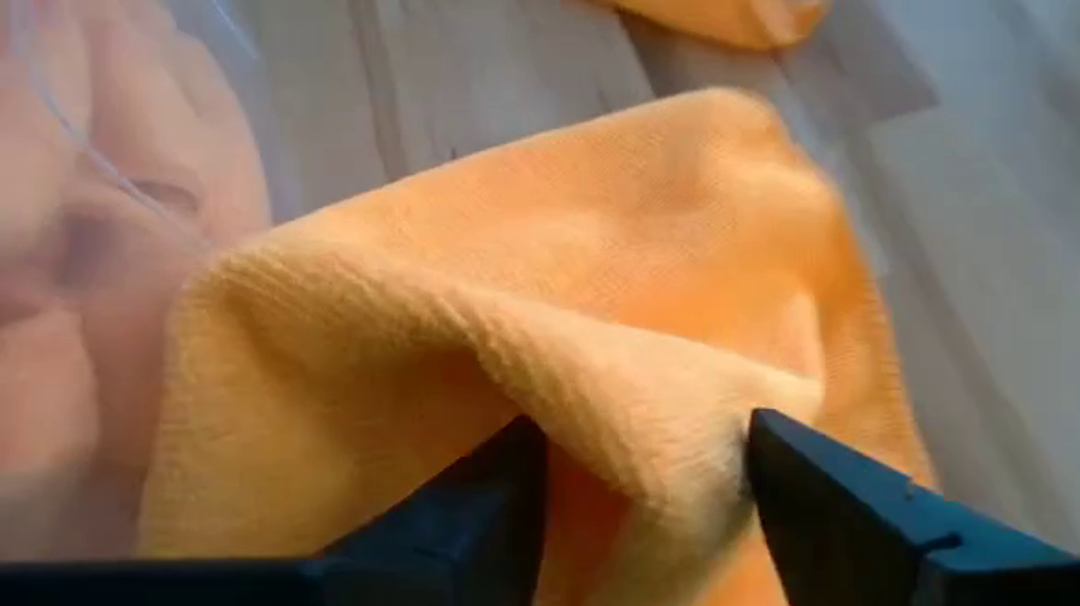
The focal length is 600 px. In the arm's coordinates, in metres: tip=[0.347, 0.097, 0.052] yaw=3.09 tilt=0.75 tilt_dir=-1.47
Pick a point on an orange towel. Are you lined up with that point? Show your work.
Orange towel: at (599, 279)
Spot straight below the gripper: (661, 436)
Error right in the image ≈ -0.014 m
Error up in the image ≈ 0.042 m
Image right, in the arm's axes = (cos(yaw), sin(yaw)) = (cos(3.09), sin(3.09)) = (-0.999, 0.052)
Image up, in the arm's axes = (-sin(yaw), cos(yaw)) = (-0.052, -0.999)
Move = error right × image right + error up × image up = -0.014 × (-0.999, 0.052) + 0.042 × (-0.052, -0.999) = (0.012, -0.043) m
New position = tip + move = (0.347, 0.097) + (0.012, -0.043) = (0.359, 0.054) m
Distance to move = √(0.012² + (-0.043)²) = 0.045 m
Lined up (within 0.02 m)? 0.045 ≥ 0.02, so no
